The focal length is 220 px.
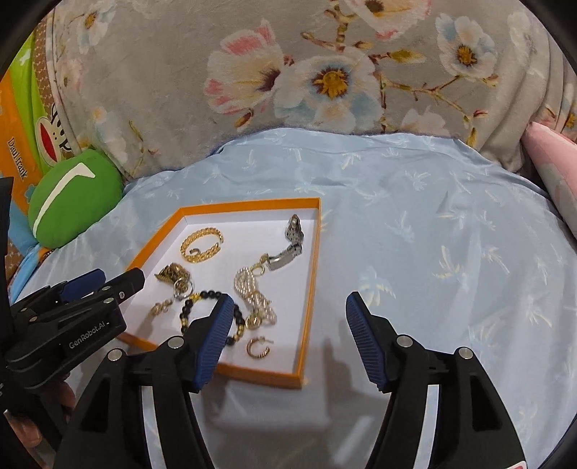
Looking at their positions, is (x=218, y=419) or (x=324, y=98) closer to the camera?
(x=218, y=419)

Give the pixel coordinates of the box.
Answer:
[307, 307]

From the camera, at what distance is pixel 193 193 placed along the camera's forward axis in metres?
0.385

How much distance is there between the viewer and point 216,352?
0.083 meters

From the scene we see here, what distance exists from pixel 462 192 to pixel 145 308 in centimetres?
46.3

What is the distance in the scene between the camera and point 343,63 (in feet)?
1.005

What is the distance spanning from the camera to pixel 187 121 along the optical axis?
1.367 feet

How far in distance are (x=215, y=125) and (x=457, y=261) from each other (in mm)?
506

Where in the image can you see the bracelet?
[201, 245]

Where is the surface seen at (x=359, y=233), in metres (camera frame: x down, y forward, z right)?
(-0.010, 0.247, 0.079)

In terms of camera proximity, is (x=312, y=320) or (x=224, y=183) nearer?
(x=312, y=320)

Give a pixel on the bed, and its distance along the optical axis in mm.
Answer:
[432, 235], 221 mm

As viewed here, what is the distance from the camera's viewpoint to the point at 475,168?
341 mm

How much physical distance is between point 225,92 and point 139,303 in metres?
0.414

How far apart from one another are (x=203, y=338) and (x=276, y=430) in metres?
0.088

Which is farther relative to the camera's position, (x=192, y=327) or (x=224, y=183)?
(x=224, y=183)

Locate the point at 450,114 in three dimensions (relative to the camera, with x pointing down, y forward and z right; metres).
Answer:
(-0.278, 0.330, 0.349)

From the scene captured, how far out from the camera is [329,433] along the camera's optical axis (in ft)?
0.323

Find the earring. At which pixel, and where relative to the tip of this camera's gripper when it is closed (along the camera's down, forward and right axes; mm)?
(258,348), offset (44, 26, -25)

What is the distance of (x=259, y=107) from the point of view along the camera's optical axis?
398 millimetres

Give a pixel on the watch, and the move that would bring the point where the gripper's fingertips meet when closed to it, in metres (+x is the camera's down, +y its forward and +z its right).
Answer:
(293, 241), offset (-0.037, 0.110, 0.002)

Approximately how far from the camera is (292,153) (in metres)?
0.374
